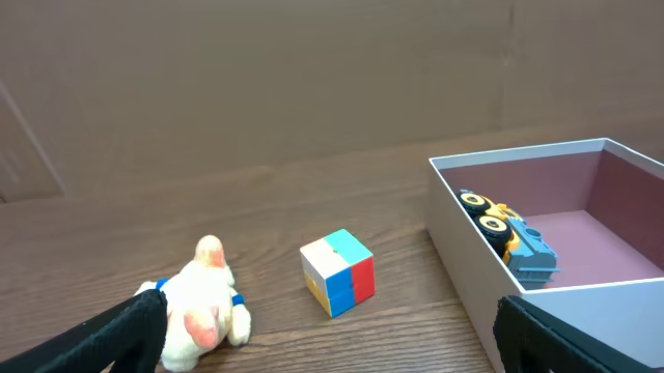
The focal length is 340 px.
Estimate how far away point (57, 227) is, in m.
0.488
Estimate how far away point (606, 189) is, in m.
0.354
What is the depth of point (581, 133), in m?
0.579
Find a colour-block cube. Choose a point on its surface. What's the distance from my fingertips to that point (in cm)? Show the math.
Where the fingertips would meet: at (329, 306), depth ≈ 9.5 cm
Colour-block cube: at (337, 259), depth ≈ 29.1 cm
Ahead = object depth - fingertip depth = 29.1 - 9.5 = 19.6 cm
Right of the fingertips ≈ 0.5 cm
Down from the fingertips ≈ 2.8 cm
Total distance = √(ahead² + right² + down²) = √(19.6² + 0.5² + 2.8²) = 19.8 cm
